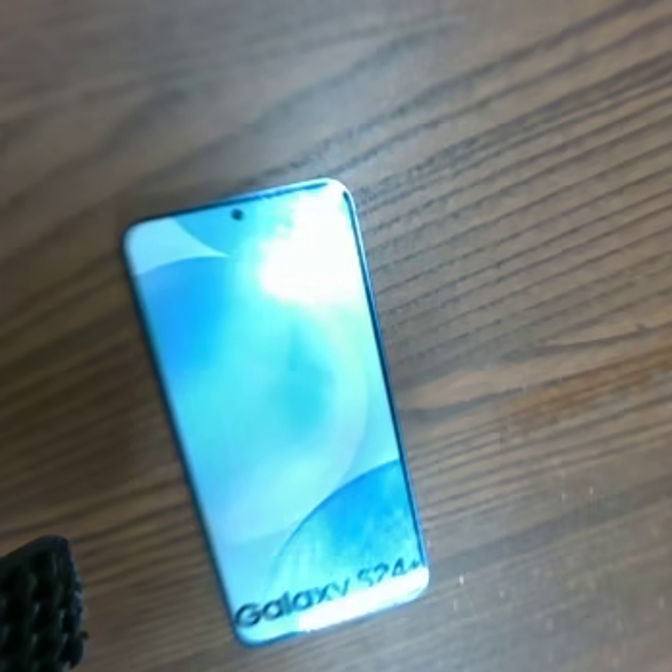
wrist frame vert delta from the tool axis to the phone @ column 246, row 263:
0.7cm up
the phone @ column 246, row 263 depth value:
20.5cm
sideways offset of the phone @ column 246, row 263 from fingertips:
4.2cm to the left
